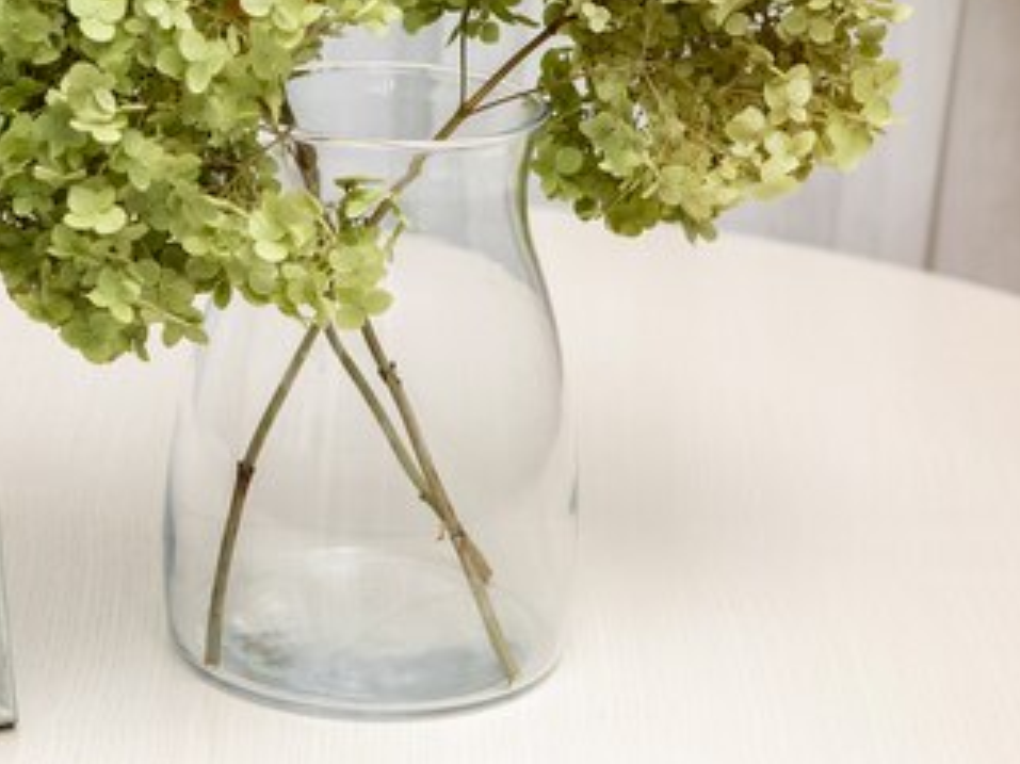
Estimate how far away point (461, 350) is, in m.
0.906
